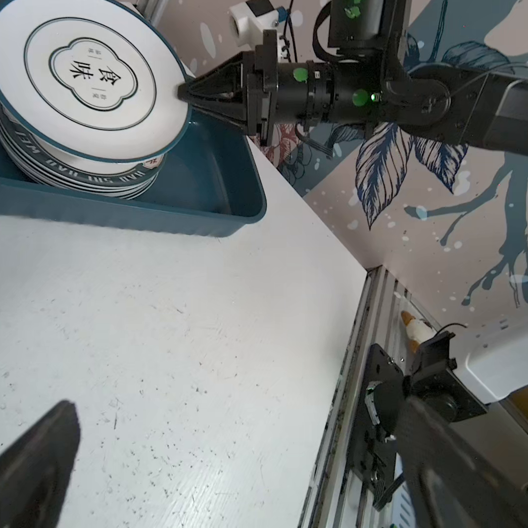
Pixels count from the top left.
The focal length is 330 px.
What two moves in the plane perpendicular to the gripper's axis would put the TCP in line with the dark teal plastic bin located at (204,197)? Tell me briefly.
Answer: You'd move 4.3 centimetres to the left and 10.3 centimetres down.
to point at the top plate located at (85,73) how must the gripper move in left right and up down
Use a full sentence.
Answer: For the TCP to aim directly at the top plate located at (85,73), the required in-plane correction is 13.6 centimetres to the left and 6.5 centimetres up.
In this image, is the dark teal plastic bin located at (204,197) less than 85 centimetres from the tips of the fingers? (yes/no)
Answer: Yes
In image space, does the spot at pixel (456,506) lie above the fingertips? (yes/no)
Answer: No.
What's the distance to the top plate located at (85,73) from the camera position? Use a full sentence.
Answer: Relative to the camera, the top plate located at (85,73) sits at a depth of 30.9 centimetres.
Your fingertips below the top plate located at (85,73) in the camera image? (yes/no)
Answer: Yes.
